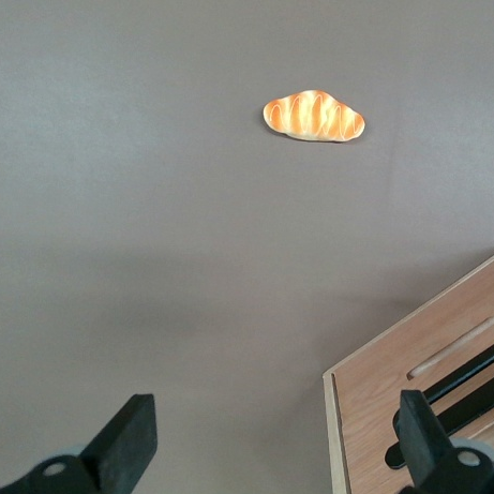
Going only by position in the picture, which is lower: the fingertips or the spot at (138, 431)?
In the picture, the spot at (138, 431) appears lower than the fingertips.
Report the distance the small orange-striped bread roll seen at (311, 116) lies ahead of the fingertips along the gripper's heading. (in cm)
The gripper's remaining advance to be level with the small orange-striped bread roll seen at (311, 116) is 40.0 centimetres.
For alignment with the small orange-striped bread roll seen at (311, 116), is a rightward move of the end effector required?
yes
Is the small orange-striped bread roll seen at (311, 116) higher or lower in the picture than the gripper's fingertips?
The small orange-striped bread roll seen at (311, 116) is higher in the picture.
